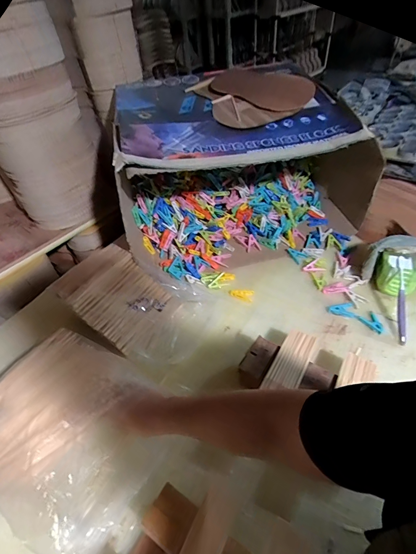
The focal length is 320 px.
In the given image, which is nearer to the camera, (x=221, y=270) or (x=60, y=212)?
(x=221, y=270)

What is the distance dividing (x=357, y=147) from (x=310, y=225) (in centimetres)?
28.7

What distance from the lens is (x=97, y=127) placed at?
1030mm

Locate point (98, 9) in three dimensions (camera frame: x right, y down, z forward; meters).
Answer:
(-0.282, -0.692, 0.820)

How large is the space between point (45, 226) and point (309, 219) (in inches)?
31.30

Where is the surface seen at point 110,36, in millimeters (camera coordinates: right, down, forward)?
(-266, -659, 869)

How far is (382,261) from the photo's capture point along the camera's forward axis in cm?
74.7

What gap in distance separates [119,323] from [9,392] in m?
0.216

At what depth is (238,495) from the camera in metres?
0.491

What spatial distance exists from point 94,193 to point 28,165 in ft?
0.640

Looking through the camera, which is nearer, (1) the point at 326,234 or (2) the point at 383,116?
(1) the point at 326,234

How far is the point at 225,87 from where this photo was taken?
0.922 m

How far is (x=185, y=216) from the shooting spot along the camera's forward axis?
915mm

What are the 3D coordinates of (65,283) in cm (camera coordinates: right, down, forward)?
(-31.6, 1.5, 70.7)

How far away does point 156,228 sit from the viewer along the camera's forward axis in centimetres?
91.6

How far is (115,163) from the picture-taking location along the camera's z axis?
59.2cm

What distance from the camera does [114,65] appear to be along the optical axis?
3.003ft

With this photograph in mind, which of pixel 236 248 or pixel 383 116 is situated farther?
pixel 383 116

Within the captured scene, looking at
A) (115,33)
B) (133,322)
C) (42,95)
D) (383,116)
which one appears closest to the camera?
(133,322)

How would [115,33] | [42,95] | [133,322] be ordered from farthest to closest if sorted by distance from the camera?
[115,33]
[42,95]
[133,322]

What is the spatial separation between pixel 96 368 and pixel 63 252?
0.705 metres

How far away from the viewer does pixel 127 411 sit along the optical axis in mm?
470

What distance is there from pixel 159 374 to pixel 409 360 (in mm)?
497
